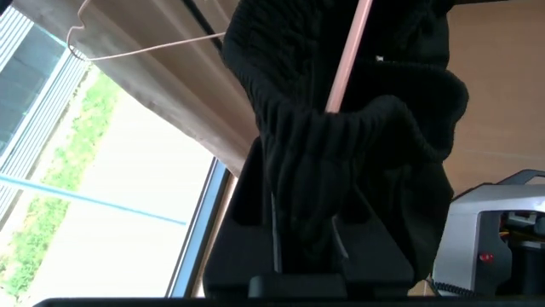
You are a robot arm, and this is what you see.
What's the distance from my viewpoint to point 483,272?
68.5 centimeters

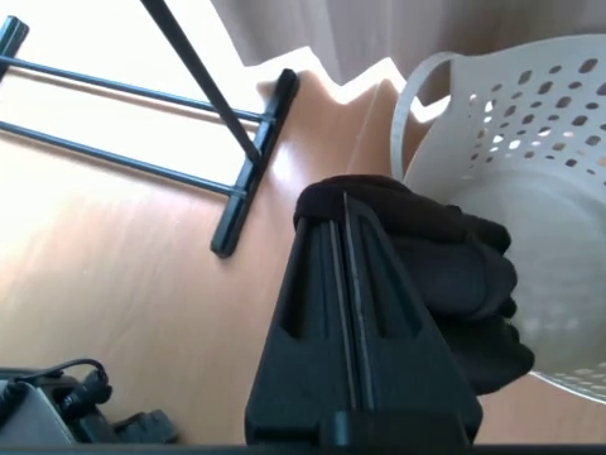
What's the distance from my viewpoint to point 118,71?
92.9 centimeters

